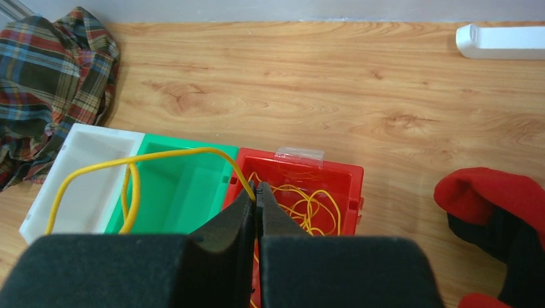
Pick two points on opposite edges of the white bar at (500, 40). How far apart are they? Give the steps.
Physical span ~ 3.5 cm
Endpoints: (500, 27), (500, 58)
Span in pixels = 58 - 27 = 31 px
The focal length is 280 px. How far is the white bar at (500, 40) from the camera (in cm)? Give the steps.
Depth = focal length * physical span / span in pixels = 280 * 3.5 / 31 = 31.6 cm
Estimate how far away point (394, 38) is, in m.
0.363
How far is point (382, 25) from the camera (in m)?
0.375
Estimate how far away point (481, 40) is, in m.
0.310
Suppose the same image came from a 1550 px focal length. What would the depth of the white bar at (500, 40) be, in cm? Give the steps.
Depth = focal length * physical span / span in pixels = 1550 * 3.5 / 31 = 175.0 cm
